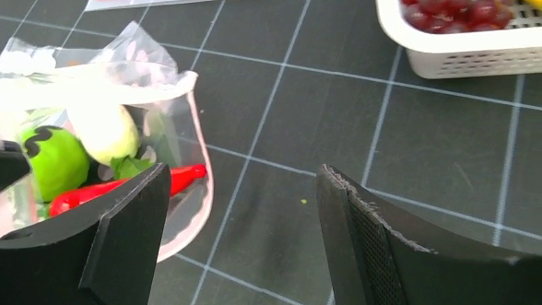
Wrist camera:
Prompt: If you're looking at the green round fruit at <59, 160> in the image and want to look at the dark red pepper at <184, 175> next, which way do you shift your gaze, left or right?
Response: right

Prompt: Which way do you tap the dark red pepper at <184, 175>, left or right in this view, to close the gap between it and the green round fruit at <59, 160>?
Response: left

